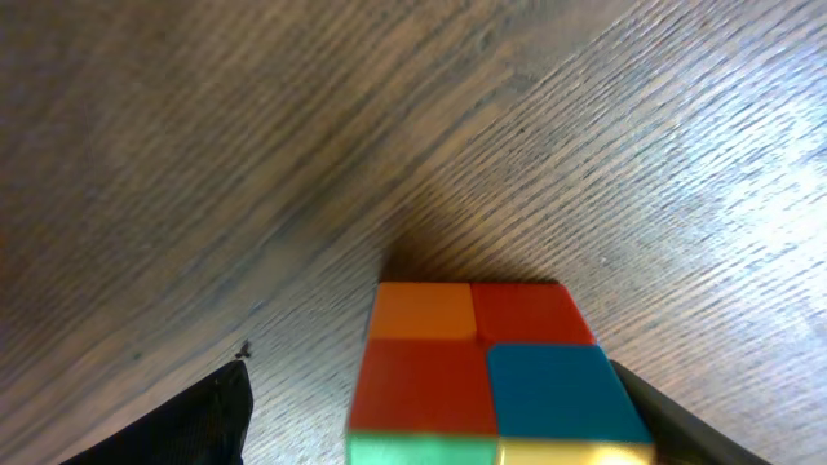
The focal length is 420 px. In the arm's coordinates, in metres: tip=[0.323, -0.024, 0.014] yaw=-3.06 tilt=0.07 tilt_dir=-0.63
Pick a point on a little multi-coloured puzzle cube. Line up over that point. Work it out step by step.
Little multi-coloured puzzle cube: at (489, 388)
Going straight down, the gripper lands at: (414, 322)
Error right in the picture ≈ 0.015 m
Error up in the picture ≈ 0.014 m, after correcting for the viewing angle (in raw pixels, the point is below the landing spot)
Picture right, in the arm's axes = (cos(yaw), sin(yaw)) = (cos(-3.06), sin(-3.06)) = (-0.997, -0.082)
Picture up, in the arm's axes = (-sin(yaw), cos(yaw)) = (0.082, -0.997)
Move = error right · picture right + error up · picture up = 0.015 · (-0.997, -0.082) + 0.014 · (0.082, -0.997) = (-0.014, -0.015) m
Goal = tip + move = (0.323, -0.024) + (-0.014, -0.015) = (0.309, -0.039) m
Distance to move = √((-0.014)² + (-0.015)²) = 0.021 m
Already lined up (within 0.02 m)? 0.021 ≥ 0.02, so no
